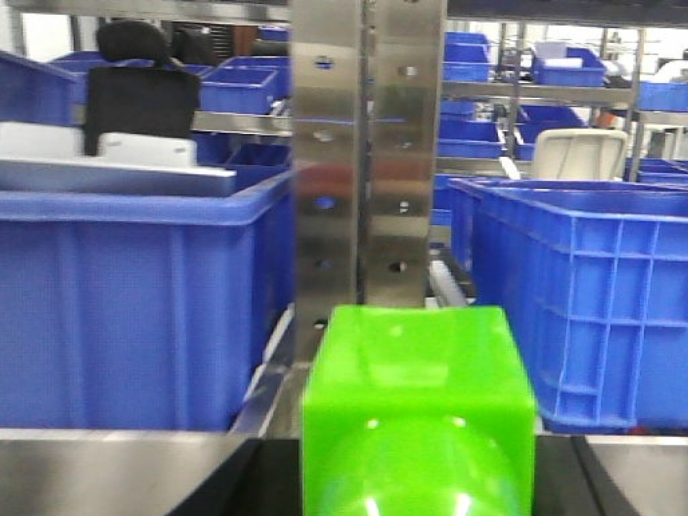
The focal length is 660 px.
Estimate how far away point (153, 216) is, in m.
0.39
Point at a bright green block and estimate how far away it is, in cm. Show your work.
Location: (418, 401)
Opposite edges: (303, 474), (534, 474)
Span in the image = 534 − 303 = 231 px
Physical span ≈ 3.0 cm
Distance from the camera = focal length × physical span / span in the image = 660 × 3.0 / 231 = 8.6 cm
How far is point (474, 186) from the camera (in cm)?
84.1
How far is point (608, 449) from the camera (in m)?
0.43
